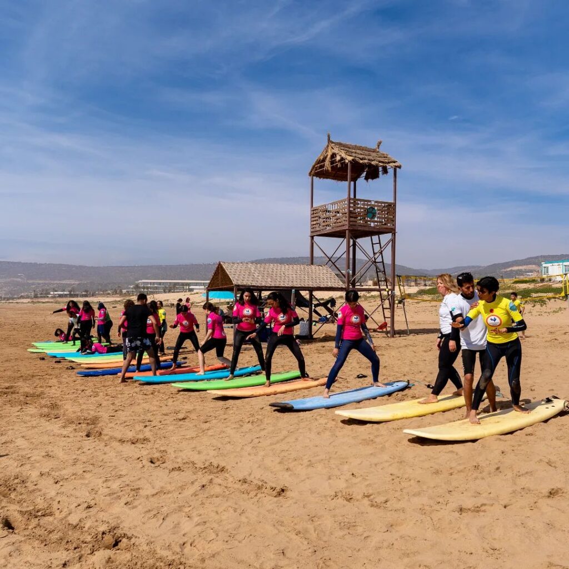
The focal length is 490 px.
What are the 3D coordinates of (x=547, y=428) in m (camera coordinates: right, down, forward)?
(3.15, 1.73, 5.92)

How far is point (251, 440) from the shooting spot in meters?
6.22

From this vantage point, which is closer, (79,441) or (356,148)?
(79,441)

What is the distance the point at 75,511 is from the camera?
14.0 feet

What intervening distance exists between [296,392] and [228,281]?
29.3 ft

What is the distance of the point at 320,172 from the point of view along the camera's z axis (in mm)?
20000

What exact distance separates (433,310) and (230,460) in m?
28.4

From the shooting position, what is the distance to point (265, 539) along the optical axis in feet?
12.4

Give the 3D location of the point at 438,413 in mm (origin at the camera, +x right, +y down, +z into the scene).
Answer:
(2207, 1849, 7059)

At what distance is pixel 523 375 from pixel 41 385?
32.3 ft

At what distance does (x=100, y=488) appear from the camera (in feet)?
15.5

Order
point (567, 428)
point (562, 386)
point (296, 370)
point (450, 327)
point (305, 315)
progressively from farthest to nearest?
point (305, 315)
point (296, 370)
point (562, 386)
point (450, 327)
point (567, 428)

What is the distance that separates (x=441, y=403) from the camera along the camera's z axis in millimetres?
7375

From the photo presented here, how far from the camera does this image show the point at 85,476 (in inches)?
198

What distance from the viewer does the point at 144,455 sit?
5660mm

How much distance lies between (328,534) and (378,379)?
5569 mm

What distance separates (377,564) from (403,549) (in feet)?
0.91

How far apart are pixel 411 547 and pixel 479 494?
3.68ft

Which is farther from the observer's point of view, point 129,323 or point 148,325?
point 148,325

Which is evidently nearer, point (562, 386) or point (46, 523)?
point (46, 523)

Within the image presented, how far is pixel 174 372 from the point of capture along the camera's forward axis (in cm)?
1162

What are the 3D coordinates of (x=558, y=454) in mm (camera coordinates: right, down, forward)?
(2870, 1781, 5172)

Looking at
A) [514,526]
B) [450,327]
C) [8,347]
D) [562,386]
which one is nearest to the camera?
[514,526]
